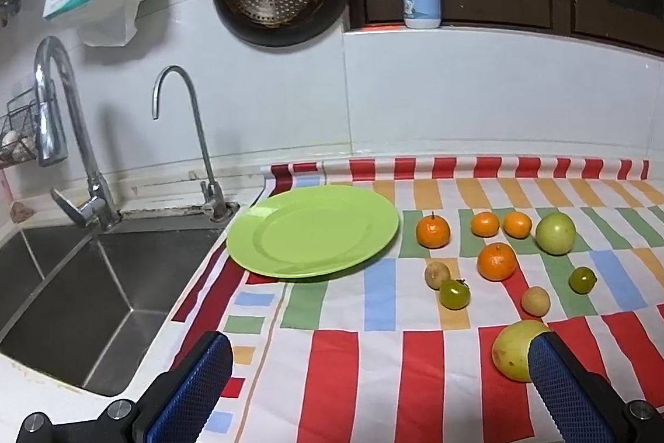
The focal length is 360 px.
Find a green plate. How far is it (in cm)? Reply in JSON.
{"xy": [315, 231], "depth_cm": 46.2}
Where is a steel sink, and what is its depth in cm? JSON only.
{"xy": [75, 290], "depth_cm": 47.8}
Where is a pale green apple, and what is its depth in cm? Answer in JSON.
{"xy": [555, 233], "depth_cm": 37.6}
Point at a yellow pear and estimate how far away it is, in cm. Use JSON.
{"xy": [512, 351], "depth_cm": 24.1}
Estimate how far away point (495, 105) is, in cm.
54.9
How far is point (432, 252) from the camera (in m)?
0.414
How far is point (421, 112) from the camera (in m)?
0.561
